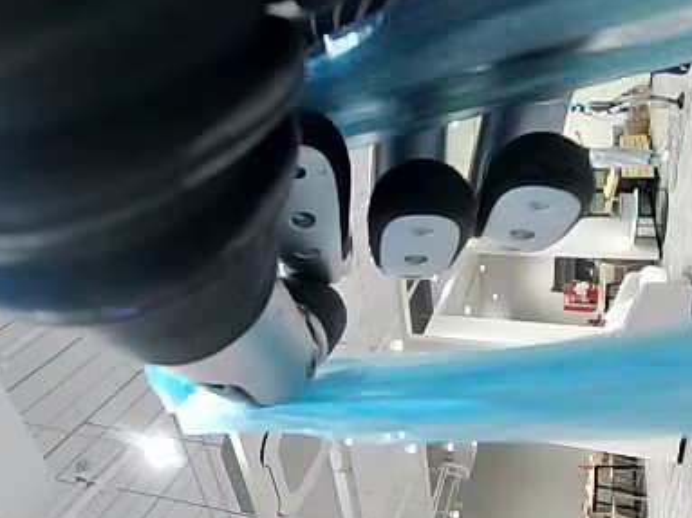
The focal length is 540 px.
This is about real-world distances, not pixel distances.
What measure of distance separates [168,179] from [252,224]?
0.043 feet

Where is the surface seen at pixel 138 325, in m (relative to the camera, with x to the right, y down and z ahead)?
(-0.025, 0.008, 0.068)

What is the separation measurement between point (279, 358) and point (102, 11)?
0.063 m

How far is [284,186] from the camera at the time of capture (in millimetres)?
68

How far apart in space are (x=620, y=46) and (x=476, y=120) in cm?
3.7

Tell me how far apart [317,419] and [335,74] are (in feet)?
0.217

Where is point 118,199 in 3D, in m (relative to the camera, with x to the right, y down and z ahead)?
(-0.021, -0.006, 0.052)

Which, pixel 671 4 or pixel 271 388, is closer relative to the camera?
pixel 671 4

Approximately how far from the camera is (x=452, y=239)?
10.9 cm

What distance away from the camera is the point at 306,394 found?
10.9cm

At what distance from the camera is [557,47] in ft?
0.253

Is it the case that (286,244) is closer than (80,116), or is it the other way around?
(80,116)

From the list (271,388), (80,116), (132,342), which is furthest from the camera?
(271,388)

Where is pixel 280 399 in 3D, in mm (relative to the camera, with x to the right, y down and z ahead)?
(-12, 27, 106)

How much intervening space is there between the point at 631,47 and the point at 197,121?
6.2 cm

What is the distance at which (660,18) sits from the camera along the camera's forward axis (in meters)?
0.068

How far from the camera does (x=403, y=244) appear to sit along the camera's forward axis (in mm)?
112

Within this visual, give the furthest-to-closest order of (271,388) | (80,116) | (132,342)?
(271,388), (132,342), (80,116)

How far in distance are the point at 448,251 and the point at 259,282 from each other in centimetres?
5.2

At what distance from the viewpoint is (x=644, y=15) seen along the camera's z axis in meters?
0.068

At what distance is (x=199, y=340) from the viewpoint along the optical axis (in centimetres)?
7.6

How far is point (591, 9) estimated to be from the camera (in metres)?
0.068

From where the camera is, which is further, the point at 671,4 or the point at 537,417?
the point at 537,417
